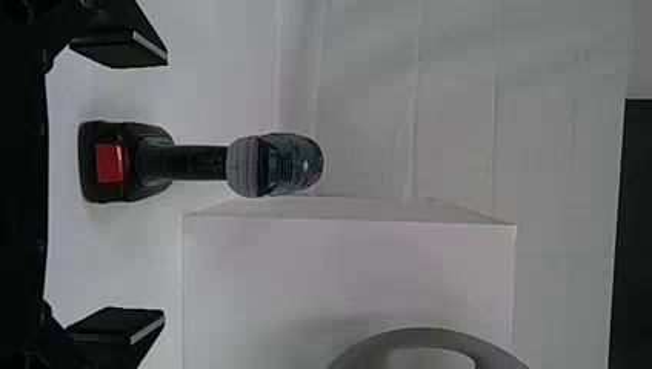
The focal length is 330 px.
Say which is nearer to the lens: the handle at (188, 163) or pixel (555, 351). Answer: handle at (188, 163)
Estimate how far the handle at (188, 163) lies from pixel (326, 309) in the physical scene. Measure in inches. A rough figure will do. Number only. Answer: 10
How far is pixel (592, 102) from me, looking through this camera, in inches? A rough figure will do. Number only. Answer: 37
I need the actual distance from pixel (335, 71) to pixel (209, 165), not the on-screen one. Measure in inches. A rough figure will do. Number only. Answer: 31
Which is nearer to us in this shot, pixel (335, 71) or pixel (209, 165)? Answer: pixel (209, 165)
